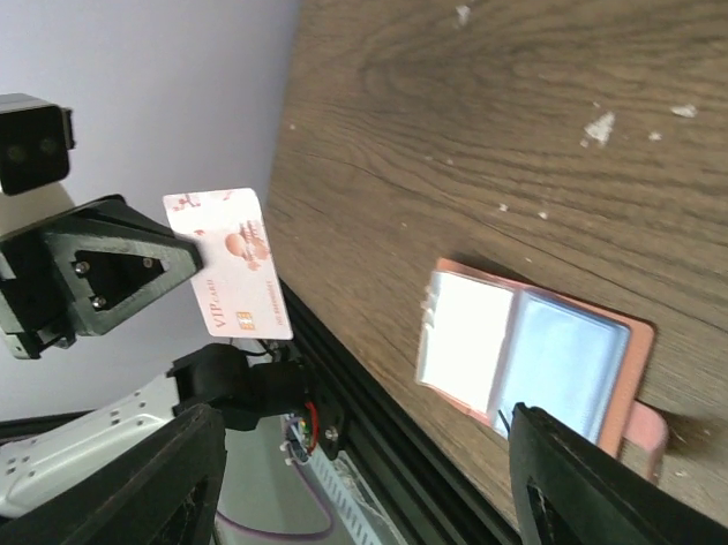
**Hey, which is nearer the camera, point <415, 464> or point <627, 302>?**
point <627, 302>

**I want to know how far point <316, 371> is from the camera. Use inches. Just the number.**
20.9

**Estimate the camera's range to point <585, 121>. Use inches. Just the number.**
10.4

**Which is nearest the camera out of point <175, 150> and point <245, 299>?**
point <245, 299>

